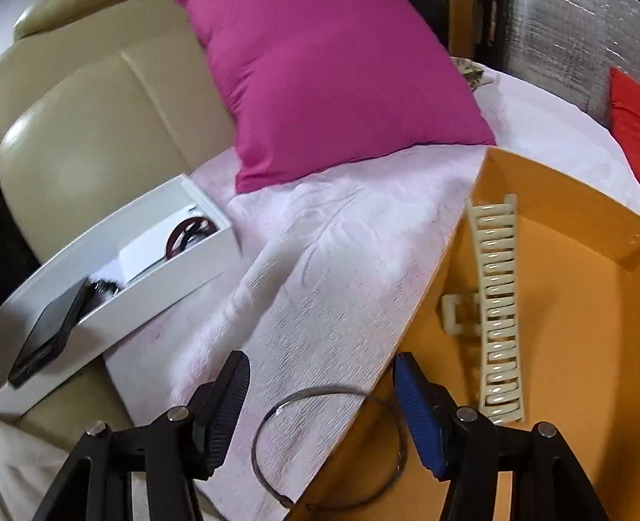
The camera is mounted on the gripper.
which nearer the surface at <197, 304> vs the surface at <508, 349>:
surface at <508, 349>
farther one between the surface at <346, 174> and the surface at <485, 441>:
surface at <346, 174>
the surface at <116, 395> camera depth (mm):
208
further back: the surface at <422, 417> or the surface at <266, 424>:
surface at <266, 424>
